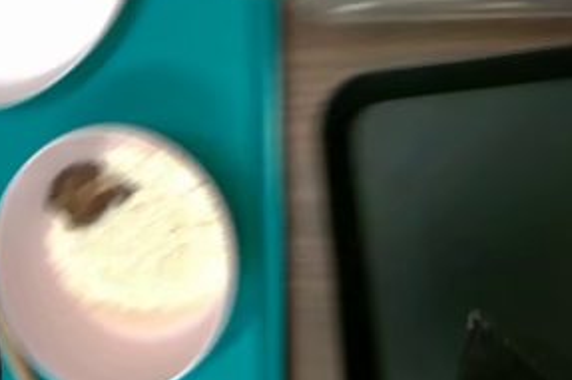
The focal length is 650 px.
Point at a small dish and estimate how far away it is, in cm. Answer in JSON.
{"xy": [108, 363], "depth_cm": 31.5}
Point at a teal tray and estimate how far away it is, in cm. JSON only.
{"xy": [180, 76], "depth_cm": 33.5}
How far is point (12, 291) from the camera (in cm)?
32.2
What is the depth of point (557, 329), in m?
0.273
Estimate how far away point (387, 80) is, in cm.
30.0
